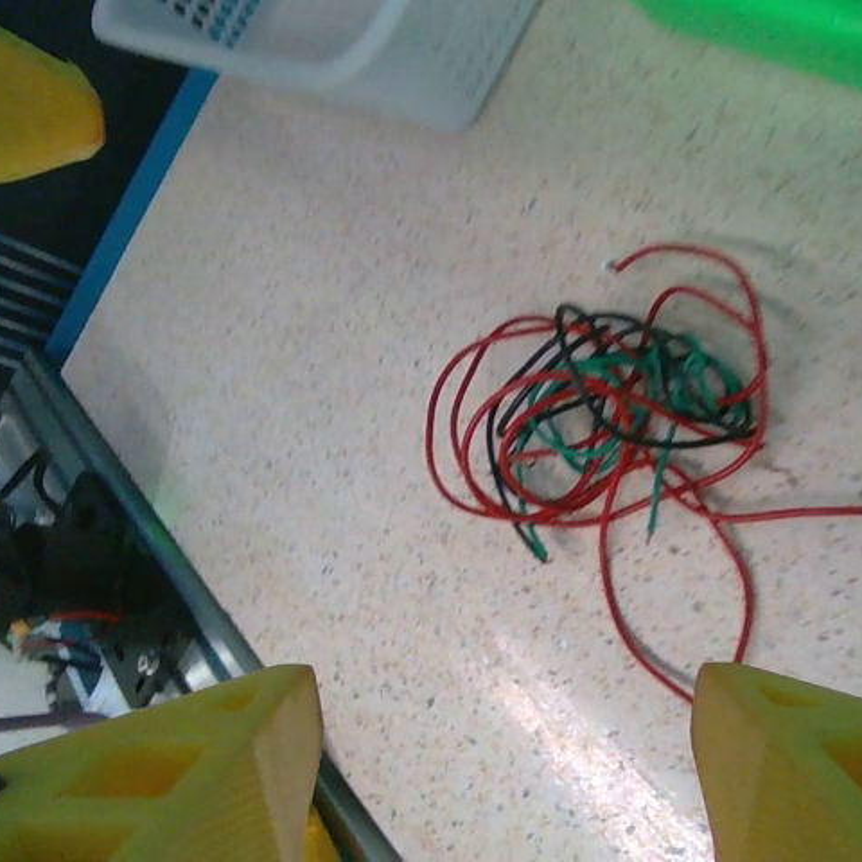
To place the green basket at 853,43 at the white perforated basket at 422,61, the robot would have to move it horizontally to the left in the image.
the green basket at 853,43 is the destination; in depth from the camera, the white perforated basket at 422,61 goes closer
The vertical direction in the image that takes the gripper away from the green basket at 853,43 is down.
